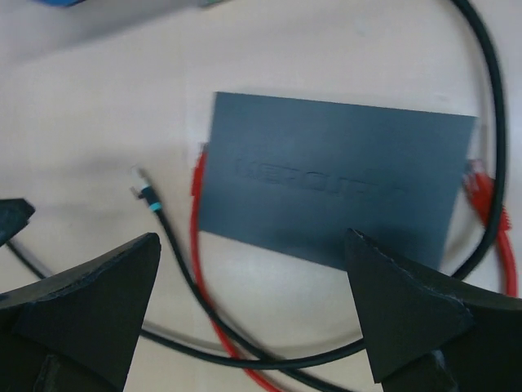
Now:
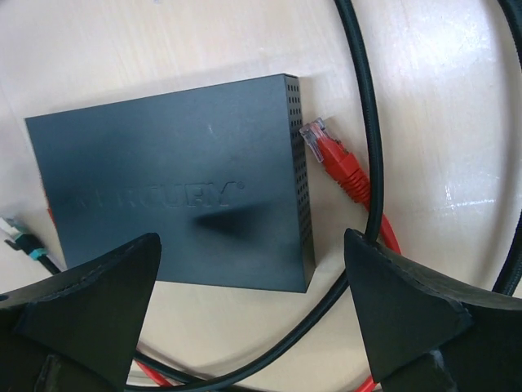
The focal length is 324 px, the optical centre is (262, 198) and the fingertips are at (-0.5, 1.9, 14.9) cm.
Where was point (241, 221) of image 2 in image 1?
[394, 222]
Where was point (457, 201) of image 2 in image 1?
out of view
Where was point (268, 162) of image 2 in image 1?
[437, 180]
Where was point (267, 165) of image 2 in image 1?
[435, 182]
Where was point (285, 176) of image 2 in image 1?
[448, 194]
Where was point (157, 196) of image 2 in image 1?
[319, 183]
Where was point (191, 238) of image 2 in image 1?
[340, 225]
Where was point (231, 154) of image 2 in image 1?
[404, 166]
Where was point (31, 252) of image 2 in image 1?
[152, 204]
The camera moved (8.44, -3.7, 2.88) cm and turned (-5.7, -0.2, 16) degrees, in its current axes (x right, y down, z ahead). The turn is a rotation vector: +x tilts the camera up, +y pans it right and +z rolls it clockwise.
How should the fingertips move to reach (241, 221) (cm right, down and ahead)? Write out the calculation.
Match in image 1: (394, 222)
Lens distortion: small
Corrected for the turn = (394, 222) rotated by (5.7, 0.2, -16) degrees = (393, 153)
Shift in x = 393 - 241 = 152 px
Pixels from centre = 393 - 262 = 131 px
Depth = (focal length · move right - pixels from centre · move ahead) / shift = (324 · 8.44 - 131 · 2.88) / 152 = (2734.56 - 377.28) / 152 = 2357.28 / 152 = 15.5 cm
Right of the camera = (x - centre x) · depth / focal length = (241 - 262) · 15.5 / 324 = -1.0 cm
Down from the camera = (y - centre y) · depth / focal length = (221 - 198) · 15.5 / 324 = 1.1 cm
From the fingertips = (right, down, depth) - fingertips = (-1.0, 1.1, 15.5) - (-0.5, 1.9, 14.9) = (-0.5, -0.8, 0.6) cm
Would the fingertips close on that exact spot? maybe
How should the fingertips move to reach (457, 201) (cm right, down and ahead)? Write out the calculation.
Match in image 1: out of view, so can't triangulate
Depth ≈ 14.4 cm
Right of the camera = (x - centre x) · depth / focal length = (457 - 262) · 14.4 / 324 = 8.7 cm
Down from the camera = (y - centre y) · depth / focal length = (201 - 198) · 14.4 / 324 = 0.1 cm
From the fingertips = (right, down, depth) - fingertips = (8.7, 0.1, 14.4) - (-0.5, 1.9, 14.9) = (9.2, -1.8, -0.5) cm
Would the fingertips close on that exact spot? no
